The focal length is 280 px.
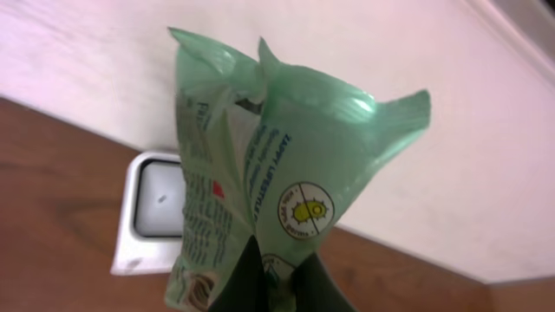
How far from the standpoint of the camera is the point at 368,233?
1.726 ft

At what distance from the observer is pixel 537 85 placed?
0.969 feet

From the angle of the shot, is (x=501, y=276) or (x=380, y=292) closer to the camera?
(x=380, y=292)

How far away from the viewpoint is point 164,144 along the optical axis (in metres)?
0.379

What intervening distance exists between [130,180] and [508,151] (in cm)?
44.4

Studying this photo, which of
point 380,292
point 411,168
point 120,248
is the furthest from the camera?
point 380,292

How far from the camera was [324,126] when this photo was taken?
0.081 m

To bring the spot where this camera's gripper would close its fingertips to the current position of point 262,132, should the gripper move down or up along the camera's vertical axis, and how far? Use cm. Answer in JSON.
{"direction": "up", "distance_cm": 4.2}

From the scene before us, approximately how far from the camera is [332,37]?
0.285 meters

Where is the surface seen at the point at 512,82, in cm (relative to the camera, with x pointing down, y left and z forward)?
(-7.6, -25.1, 29.5)

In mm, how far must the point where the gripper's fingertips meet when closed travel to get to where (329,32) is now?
251

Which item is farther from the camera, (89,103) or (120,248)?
(89,103)

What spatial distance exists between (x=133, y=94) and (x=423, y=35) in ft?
1.051

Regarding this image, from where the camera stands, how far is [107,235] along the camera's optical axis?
1.067 feet

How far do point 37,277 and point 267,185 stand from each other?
32.7 centimetres

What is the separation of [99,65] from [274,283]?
1.069ft

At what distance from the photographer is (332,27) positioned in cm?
27.8

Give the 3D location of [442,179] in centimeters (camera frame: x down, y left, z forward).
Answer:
(3.5, -23.3, 38.9)

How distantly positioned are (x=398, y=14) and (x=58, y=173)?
1.340ft

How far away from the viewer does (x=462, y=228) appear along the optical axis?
0.479 meters

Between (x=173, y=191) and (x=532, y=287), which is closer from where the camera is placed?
(x=173, y=191)

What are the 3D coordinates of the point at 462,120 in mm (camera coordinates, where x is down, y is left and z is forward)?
(-39, -219, 326)

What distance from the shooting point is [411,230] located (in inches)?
19.81

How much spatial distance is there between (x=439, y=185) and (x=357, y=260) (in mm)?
201

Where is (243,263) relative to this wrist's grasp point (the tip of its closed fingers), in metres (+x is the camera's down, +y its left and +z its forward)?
(-0.007, 0.008, -0.022)

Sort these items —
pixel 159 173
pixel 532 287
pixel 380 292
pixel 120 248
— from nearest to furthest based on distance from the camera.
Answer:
pixel 120 248 < pixel 159 173 < pixel 380 292 < pixel 532 287

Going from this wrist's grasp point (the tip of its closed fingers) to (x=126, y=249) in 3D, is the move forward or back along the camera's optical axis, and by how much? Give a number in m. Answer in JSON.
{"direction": "forward", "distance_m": 0.179}
